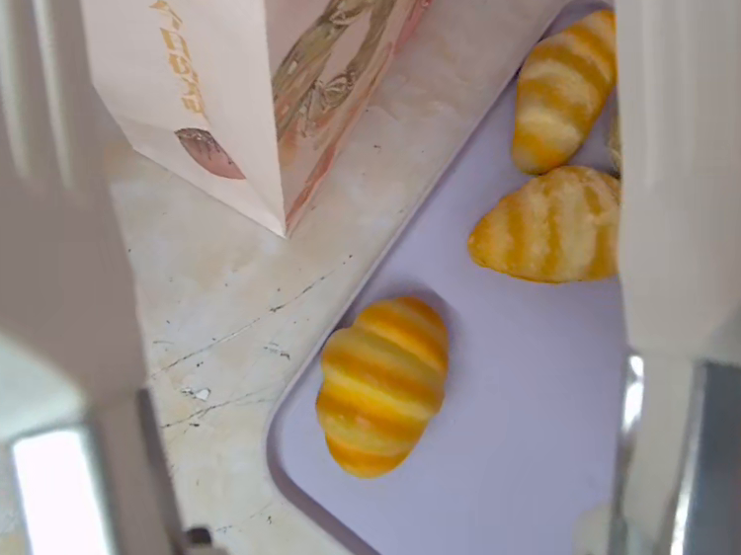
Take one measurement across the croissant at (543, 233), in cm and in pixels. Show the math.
True size ~ 6.1 cm
Opposite edges: (540, 281), (547, 173)
Size in pixels = sqrt((547 - 540)**2 + (281 - 173)**2) = 108 px
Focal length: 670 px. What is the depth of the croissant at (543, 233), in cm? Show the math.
Depth = focal length * true size / size in pixels = 670 * 6.1 / 108 = 37.8 cm
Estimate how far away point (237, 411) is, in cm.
36.8
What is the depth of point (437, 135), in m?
0.44
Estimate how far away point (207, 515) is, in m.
0.35
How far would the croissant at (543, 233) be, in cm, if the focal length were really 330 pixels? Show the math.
Depth = focal length * true size / size in pixels = 330 * 6.1 / 108 = 18.6 cm
